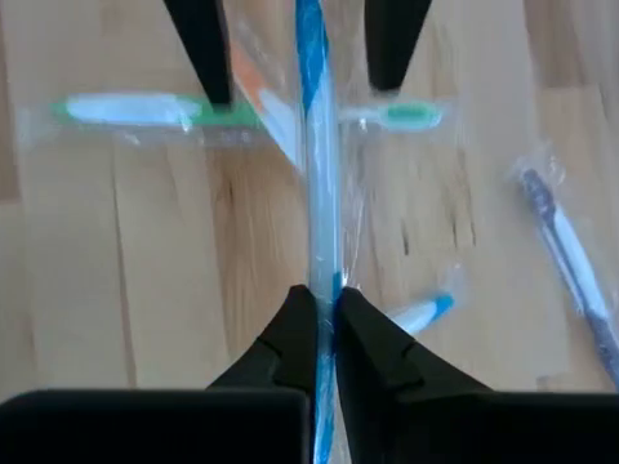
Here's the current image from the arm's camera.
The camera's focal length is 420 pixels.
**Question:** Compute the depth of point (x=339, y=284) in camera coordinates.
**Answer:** 10.2 centimetres.

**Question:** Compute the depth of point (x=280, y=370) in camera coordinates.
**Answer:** 6.3 centimetres.

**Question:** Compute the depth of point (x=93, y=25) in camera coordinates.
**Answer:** 19.3 centimetres.

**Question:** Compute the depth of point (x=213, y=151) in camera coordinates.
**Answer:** 19.9 centimetres.

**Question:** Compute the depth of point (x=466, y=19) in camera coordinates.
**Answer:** 22.3 centimetres.

